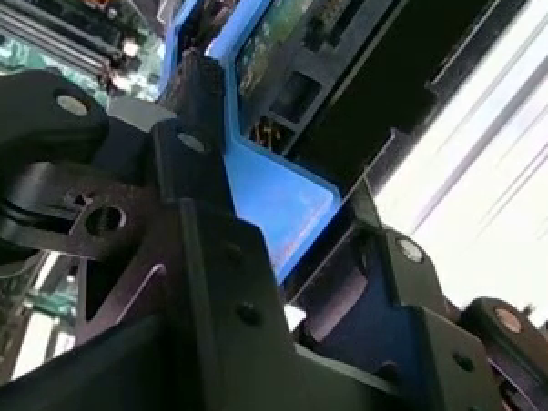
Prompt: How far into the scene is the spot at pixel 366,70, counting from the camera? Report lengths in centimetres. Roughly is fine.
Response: Approx. 13 centimetres

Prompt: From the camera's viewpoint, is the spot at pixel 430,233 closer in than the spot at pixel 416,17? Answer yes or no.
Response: No

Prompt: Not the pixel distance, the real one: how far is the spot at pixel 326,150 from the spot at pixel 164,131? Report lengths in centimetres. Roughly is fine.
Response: Approx. 4 centimetres

